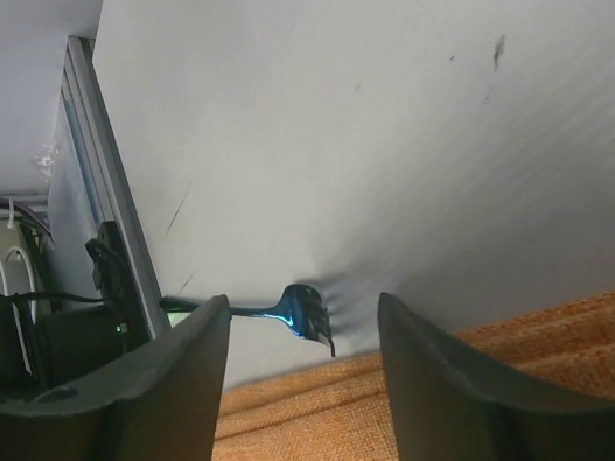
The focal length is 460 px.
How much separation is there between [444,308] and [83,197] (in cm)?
43.8

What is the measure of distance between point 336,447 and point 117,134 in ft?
1.016

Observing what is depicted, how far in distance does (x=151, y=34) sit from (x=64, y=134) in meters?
0.288

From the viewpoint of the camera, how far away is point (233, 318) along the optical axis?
0.766ft

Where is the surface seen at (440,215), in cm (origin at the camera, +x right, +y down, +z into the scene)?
(3.7, -0.4, 12.8)

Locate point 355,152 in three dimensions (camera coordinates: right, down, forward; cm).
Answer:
(1.6, -2.6, 15.4)

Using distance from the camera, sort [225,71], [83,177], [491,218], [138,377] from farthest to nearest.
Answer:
[83,177] > [225,71] > [491,218] > [138,377]

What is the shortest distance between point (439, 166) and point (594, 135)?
39mm

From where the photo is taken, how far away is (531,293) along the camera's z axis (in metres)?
0.109

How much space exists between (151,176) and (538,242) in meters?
0.265

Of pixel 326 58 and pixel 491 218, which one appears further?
pixel 326 58

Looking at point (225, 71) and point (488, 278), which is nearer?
point (488, 278)

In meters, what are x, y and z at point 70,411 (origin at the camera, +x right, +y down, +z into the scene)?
(-0.032, 0.024, 0.060)

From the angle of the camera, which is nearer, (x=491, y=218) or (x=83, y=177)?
(x=491, y=218)

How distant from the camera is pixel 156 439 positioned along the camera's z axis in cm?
8.5

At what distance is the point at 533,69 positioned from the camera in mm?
105

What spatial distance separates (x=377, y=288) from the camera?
0.150m

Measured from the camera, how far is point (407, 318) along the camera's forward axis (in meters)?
0.120

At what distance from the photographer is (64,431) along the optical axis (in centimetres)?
5.8

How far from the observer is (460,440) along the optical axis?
0.264 feet

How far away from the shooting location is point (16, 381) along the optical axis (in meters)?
0.288

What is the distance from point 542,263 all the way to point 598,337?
2.0 centimetres

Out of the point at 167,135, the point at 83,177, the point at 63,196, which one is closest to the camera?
the point at 167,135
